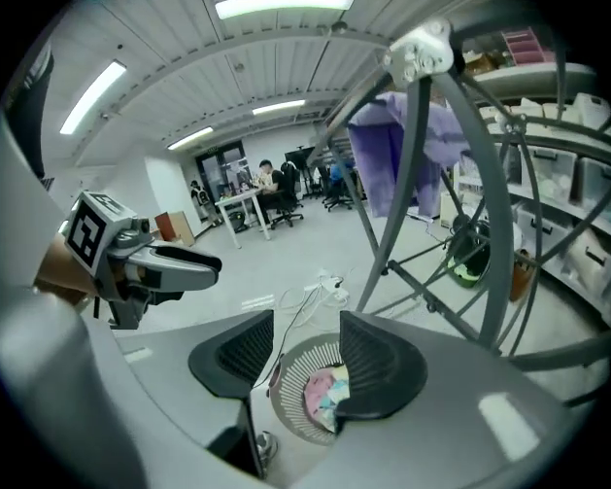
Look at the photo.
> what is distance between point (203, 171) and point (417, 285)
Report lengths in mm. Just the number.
5800
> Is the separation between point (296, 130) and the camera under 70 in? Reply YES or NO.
NO
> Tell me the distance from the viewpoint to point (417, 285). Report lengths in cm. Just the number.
24.3
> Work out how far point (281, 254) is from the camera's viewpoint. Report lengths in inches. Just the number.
66.3
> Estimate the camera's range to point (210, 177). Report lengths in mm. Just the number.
4092
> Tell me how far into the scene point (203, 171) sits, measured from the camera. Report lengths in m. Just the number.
4.006
